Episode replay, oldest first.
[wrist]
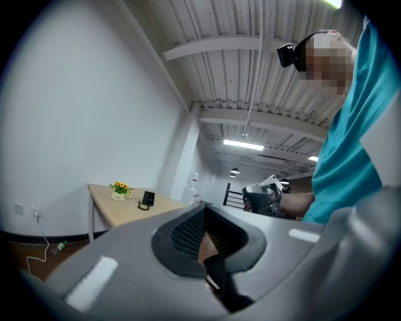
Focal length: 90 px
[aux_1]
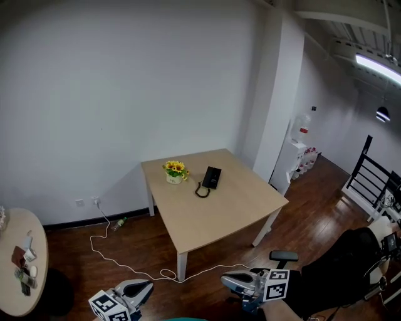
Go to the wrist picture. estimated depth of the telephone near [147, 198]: 0.80 meters
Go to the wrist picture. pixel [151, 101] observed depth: 1.10 meters
